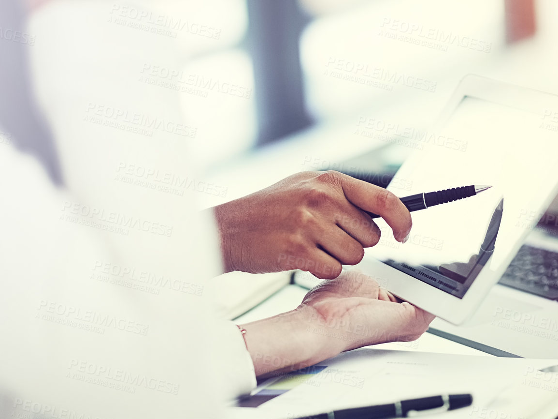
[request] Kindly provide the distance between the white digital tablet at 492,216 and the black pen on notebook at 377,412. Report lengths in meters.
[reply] About 0.170 m, straight-line.
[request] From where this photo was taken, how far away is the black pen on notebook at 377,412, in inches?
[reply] 20.5 in from the camera.
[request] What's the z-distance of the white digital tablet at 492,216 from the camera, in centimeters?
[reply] The white digital tablet at 492,216 sits about 57.1 cm away.
